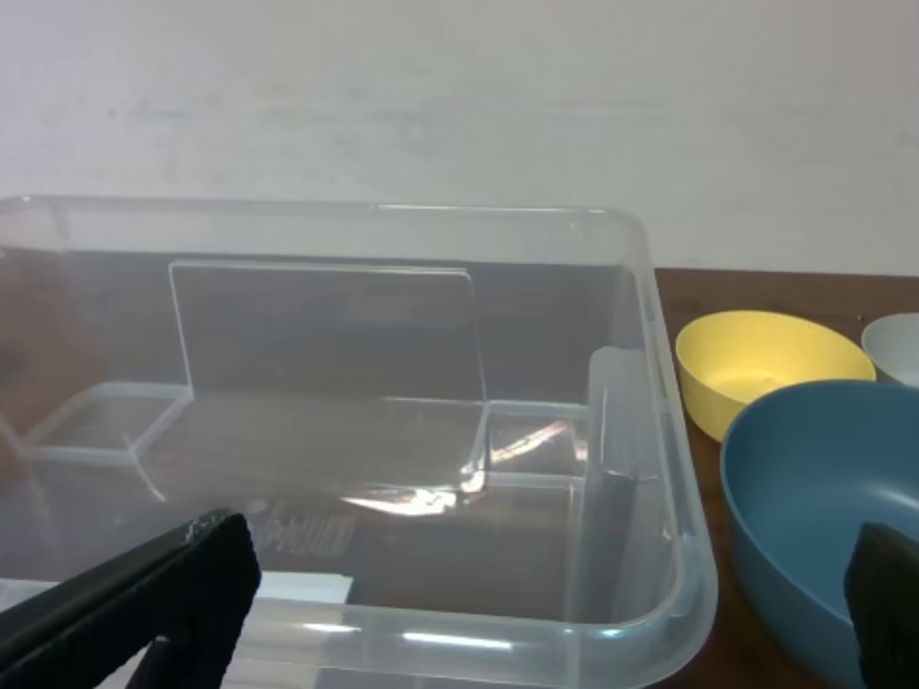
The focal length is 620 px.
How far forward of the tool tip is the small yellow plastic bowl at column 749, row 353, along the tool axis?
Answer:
about 33.8 centimetres
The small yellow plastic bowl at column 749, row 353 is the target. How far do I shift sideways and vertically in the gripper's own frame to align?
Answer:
14.9 centimetres to the right, then 12.4 centimetres down
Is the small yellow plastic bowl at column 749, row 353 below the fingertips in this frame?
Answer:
no
